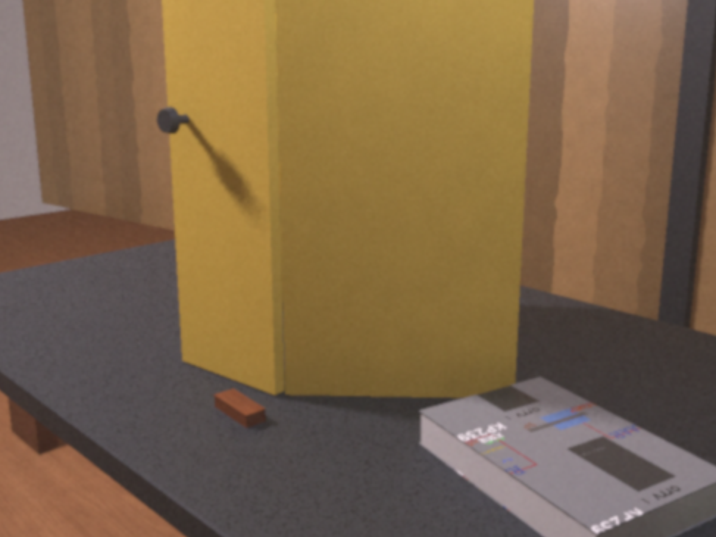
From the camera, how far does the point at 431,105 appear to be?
0.741m

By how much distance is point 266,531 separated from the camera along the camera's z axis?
23.76 inches

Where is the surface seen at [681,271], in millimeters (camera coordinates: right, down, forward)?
(1122, 11, 2725)

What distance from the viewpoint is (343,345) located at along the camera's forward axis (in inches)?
32.01

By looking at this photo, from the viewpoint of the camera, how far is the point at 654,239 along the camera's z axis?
9.197 ft

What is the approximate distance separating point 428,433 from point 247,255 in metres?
0.253

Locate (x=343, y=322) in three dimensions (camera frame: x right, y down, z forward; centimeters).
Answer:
(-1.5, 5.5, 80.6)

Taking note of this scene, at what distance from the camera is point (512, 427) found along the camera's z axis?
27.13 inches

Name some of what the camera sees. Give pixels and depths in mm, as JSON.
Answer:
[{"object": "book", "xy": [575, 471], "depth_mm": 619}, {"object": "block", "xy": [240, 408], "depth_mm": 772}]

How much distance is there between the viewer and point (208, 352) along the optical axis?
0.880 metres

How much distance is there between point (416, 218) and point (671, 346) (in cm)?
39.6

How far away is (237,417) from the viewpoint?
77.1 cm

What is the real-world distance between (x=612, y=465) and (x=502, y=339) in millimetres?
202

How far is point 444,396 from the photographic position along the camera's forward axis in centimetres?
82.2
